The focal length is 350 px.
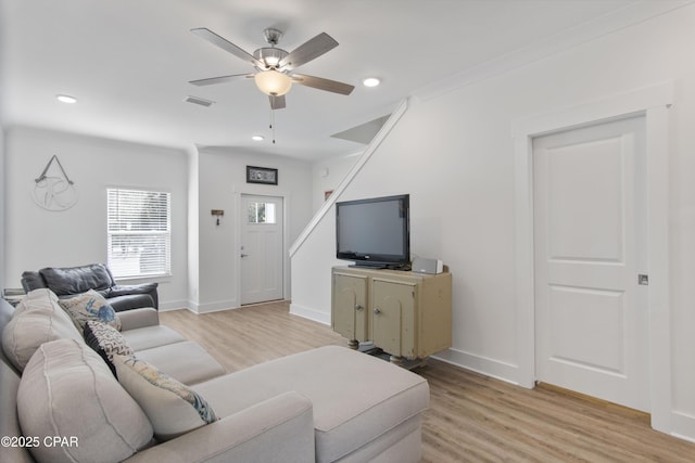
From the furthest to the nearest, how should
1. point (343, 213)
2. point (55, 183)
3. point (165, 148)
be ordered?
point (165, 148)
point (55, 183)
point (343, 213)

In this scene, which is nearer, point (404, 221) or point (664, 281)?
point (664, 281)

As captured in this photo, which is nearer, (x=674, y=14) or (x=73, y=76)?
(x=674, y=14)

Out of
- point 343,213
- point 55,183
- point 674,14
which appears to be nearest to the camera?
point 674,14

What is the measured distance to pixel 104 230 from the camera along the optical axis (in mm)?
5035

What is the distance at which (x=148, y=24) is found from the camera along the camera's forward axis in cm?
230

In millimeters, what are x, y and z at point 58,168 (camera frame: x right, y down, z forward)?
(-3893, -847, 4684)

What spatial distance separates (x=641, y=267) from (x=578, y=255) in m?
0.36

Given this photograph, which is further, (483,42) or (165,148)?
(165,148)

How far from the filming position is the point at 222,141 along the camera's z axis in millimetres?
5164

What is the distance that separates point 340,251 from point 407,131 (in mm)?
1456

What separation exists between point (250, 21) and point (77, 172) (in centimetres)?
407

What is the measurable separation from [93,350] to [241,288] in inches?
175

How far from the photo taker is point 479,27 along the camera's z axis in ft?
7.77

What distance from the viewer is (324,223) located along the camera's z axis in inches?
179

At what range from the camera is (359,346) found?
3.59m

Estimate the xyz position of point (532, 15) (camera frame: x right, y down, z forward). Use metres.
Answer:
(1.19, -1.39, 2.25)

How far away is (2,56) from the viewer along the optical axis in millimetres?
2680

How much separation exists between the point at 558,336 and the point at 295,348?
7.83 ft

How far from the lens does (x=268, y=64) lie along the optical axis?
2393 millimetres

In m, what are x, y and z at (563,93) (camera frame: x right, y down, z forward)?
(1.55, -0.99, 2.51)

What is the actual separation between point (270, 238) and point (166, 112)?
9.18 ft

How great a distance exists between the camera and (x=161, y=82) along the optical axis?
3160 millimetres
